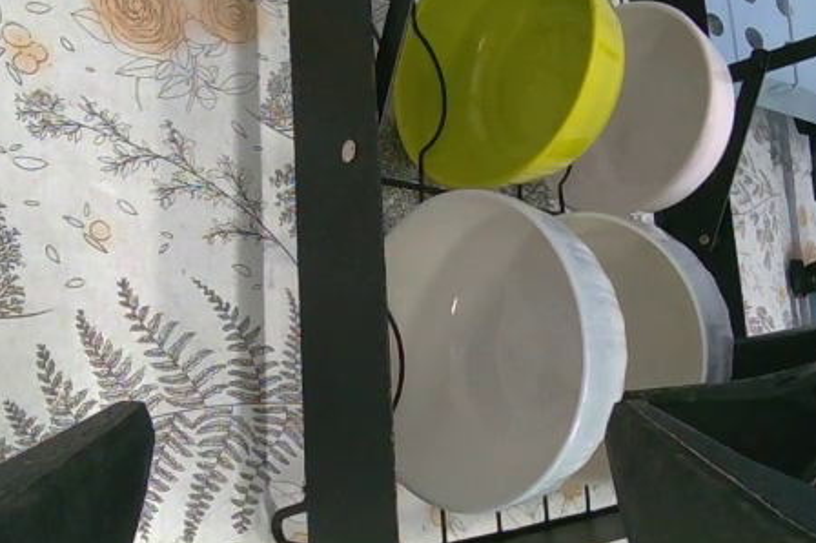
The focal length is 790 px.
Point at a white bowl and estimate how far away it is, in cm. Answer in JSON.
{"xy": [501, 301], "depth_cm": 29.8}
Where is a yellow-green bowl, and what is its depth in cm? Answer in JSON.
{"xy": [518, 19], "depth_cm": 35.3}
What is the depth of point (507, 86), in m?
0.36
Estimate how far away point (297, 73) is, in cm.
30.8
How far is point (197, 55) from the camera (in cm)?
31.7
